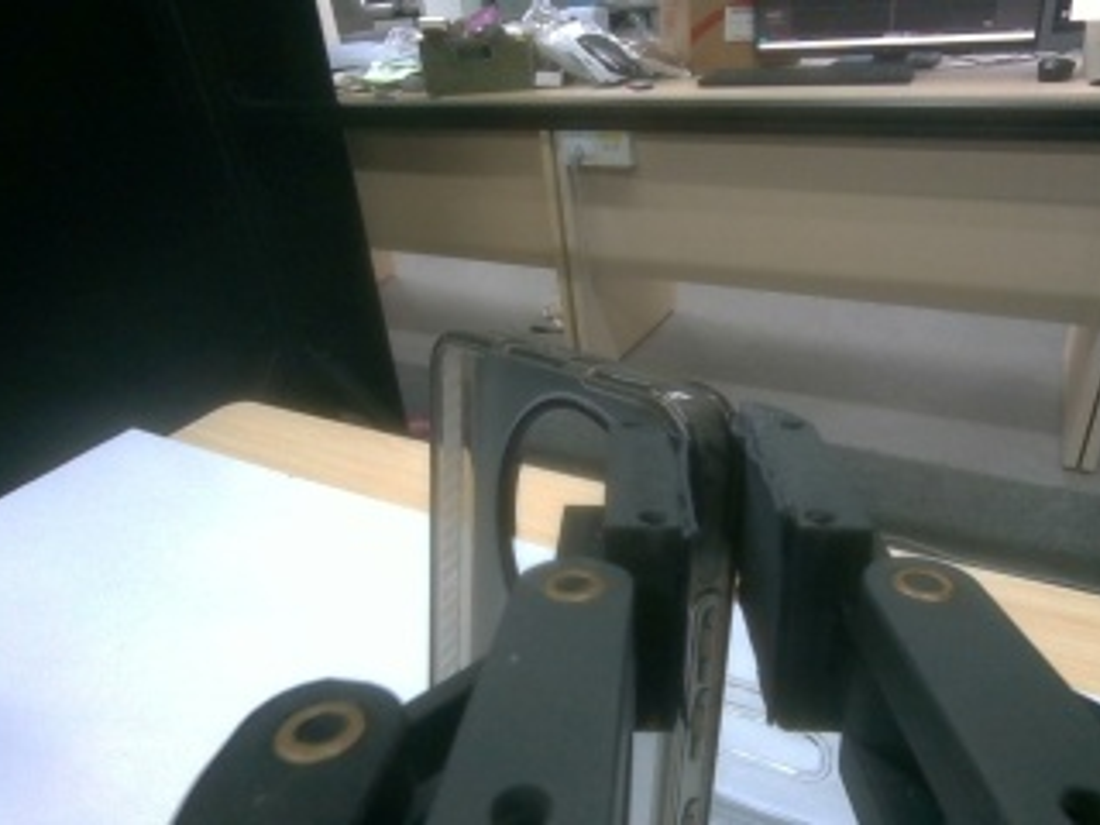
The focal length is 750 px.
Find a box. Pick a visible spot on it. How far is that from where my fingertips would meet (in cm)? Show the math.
Where the fingertips would meet: at (695, 457), depth ~ 11.2 cm
Box: at (692, 39), depth ~ 170.8 cm
Forward = object depth - fingertip depth = 170.8 - 11.2 = 159.6 cm
Right of the fingertips ~ 12.1 cm
Down from the fingertips ~ -86.5 cm
Total distance = sqrt(forward**2 + right**2 + down**2) = sqrt(159.6**2 + 12.1**2 + (-86.5)**2) = 181.9 cm
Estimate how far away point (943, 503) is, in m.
1.521
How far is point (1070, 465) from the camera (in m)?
1.581
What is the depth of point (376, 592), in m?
0.449
